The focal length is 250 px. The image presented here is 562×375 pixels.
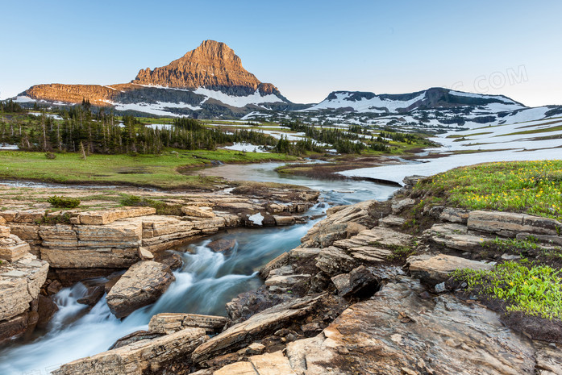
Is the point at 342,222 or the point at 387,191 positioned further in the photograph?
the point at 387,191

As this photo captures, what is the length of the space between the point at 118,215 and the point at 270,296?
11.9m

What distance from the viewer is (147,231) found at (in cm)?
1593

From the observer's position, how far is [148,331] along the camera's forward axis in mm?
9266

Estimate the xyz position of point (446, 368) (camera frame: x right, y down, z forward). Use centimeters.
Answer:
(299, 328, 465)

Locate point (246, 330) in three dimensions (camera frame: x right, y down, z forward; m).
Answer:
(-0.93, 3.83, 6.79)

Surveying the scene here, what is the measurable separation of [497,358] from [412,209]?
10.7 m

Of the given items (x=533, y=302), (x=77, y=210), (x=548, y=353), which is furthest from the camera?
(x=77, y=210)

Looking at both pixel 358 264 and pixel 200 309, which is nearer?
pixel 358 264

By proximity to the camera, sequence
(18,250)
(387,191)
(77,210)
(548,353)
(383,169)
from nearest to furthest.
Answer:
(548,353) < (18,250) < (77,210) < (387,191) < (383,169)

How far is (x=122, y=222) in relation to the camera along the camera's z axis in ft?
51.4

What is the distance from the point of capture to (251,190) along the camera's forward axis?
32.7 metres

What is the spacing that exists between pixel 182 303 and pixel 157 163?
50370 millimetres

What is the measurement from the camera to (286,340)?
634 centimetres

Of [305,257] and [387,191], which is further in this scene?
[387,191]

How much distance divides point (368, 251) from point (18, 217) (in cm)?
1890

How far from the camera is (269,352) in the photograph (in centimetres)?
593

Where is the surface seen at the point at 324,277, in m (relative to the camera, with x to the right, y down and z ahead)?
(1.72, 3.59, 10.09)

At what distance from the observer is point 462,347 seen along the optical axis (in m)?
5.11

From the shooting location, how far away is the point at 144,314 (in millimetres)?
12190

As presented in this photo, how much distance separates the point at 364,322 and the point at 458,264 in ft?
12.5

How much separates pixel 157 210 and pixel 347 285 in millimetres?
15801

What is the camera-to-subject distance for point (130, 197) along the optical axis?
66.2ft
